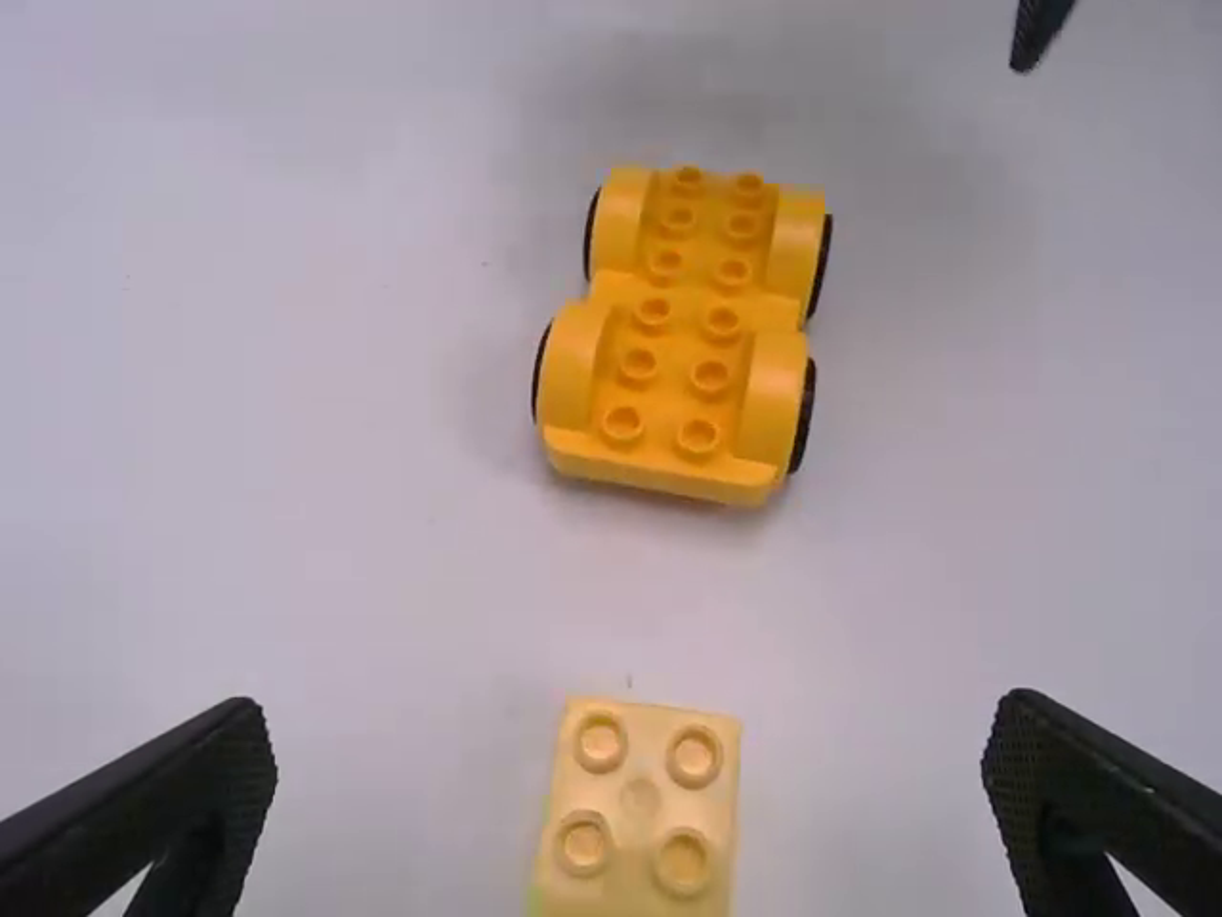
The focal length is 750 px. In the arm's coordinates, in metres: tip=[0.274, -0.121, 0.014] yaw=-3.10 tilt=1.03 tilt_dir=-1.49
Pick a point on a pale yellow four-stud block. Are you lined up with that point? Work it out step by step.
Pale yellow four-stud block: pixel (638, 812)
Spot straight below the gripper: (648, 785)
Error right in the image ≈ -0.002 m
Error up in the image ≈ -0.004 m
Image right, in the arm's axes = (cos(yaw), sin(yaw)) = (cos(-3.10), sin(-3.10)) = (-0.999, -0.042)
Image up, in the arm's axes = (-sin(yaw), cos(yaw)) = (0.042, -0.999)
Move = error right · image right + error up · image up = -0.002 · (-0.999, -0.042) + (-0.004) · (0.042, -0.999) = (0.002, 0.004) m
Target = tip + move = (0.274, -0.121) + (0.002, 0.004) = (0.276, -0.117) m
Distance to move = √(0.002² + 0.004²) = 0.004 m
Lined up (within 0.02 m)? 0.004 < 0.02, so yes
